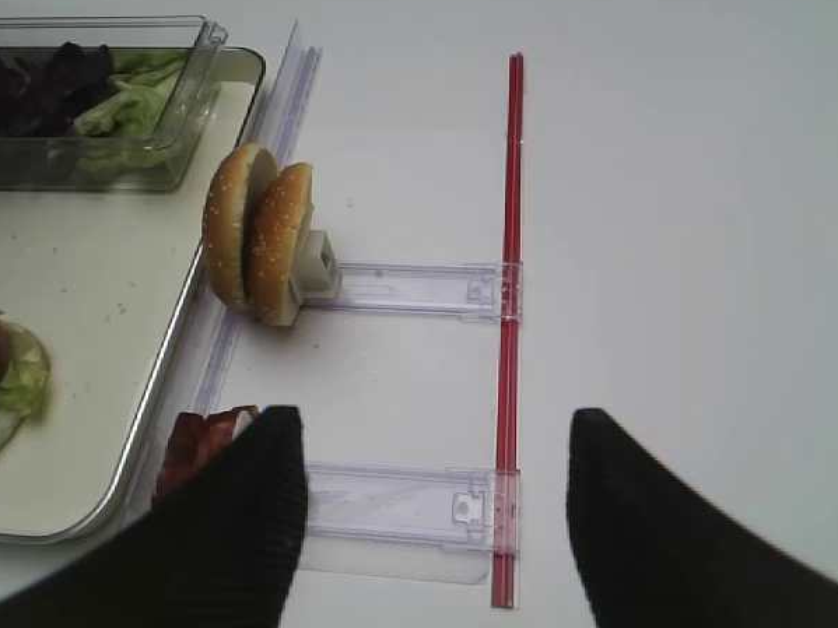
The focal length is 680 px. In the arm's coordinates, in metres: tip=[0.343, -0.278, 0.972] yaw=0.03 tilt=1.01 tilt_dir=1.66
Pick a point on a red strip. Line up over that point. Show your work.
Red strip: pixel (507, 428)
Going straight down, the gripper lands at: (477, 621)
Offset right in the image ≈ 0.019 m
Offset up in the image ≈ 0.084 m
Image right, in the arm's axes = (cos(yaw), sin(yaw)) = (cos(0.03), sin(0.03)) = (1.000, 0.030)
Image up, in the arm's axes = (-sin(yaw), cos(yaw)) = (-0.030, 1.000)
Move = offset right × image right + offset up × image up = 0.019 × (1.000, 0.030) + 0.084 × (-0.030, 1.000) = (0.016, 0.085) m
New position = tip + move = (0.343, -0.278) + (0.016, 0.085) = (0.359, -0.193) m
Distance to move = √(0.016² + 0.085²) = 0.086 m
Lined up before the move (within 0.02 m)? 0.086 ≥ 0.02, so no
